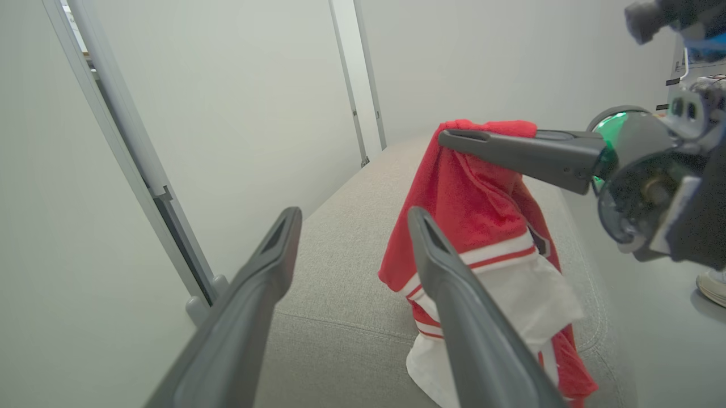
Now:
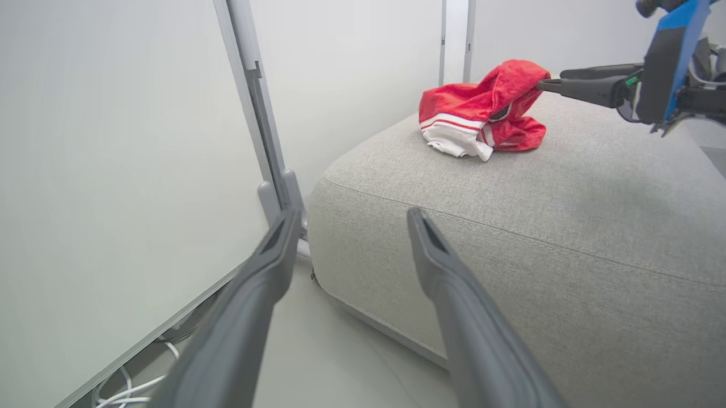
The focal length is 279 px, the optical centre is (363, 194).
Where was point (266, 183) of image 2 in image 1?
[195, 298]
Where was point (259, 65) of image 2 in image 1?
[168, 189]
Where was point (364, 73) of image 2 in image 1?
[283, 162]
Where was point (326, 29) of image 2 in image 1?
[234, 137]
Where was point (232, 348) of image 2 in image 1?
on the gripper
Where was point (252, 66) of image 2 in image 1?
[160, 191]
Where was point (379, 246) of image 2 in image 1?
[298, 362]
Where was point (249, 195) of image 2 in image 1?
[177, 316]
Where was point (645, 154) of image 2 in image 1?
hidden
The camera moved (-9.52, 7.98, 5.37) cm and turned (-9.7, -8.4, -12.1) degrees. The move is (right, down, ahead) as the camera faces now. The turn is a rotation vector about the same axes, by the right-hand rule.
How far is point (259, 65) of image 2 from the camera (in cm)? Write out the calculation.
Same point in image 1: (168, 189)
Lens distortion: small
Without the rotation = (168, 189) rotated by (9.7, 8.4, 12.1) degrees = (229, 109)
Disparity in y = 109 − 65 = 44 px
Pixels from centre = 109 − 194 = -85 px
Depth = (focal length × move down − pixels from centre × move ahead) ÷ disparity = (279 × 7.98 − (-85) × 5.37) ÷ 44 = (2226.42 − (-456.45)) ÷ 44 = 2682.87 ÷ 44 = 61.0 cm
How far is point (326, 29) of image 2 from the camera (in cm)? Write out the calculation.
Same point in image 1: (234, 137)
Lens distortion: small
Without the rotation = (234, 137) rotated by (9.7, 8.4, 12.1) degrees = (294, 68)
Disparity in y = 68 − 29 = 39 px
Pixels from centre = 68 − 194 = -126 px
Depth = (focal length × move down − pixels from centre × move ahead) ÷ disparity = (279 × 7.98 − (-126) × 5.37) ÷ 39 = (2226.42 − (-676.62)) ÷ 39 = 2903.04 ÷ 39 = 74.4 cm
